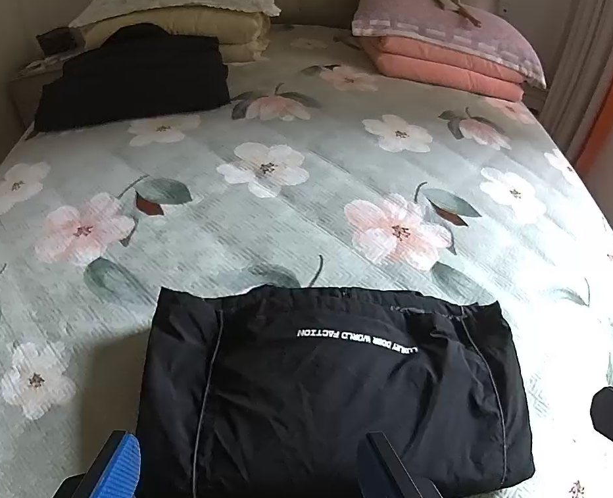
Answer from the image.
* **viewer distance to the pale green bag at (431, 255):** pale green bag not visible
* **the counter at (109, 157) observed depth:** can't see any counter
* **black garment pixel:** (332, 395)
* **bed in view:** yes
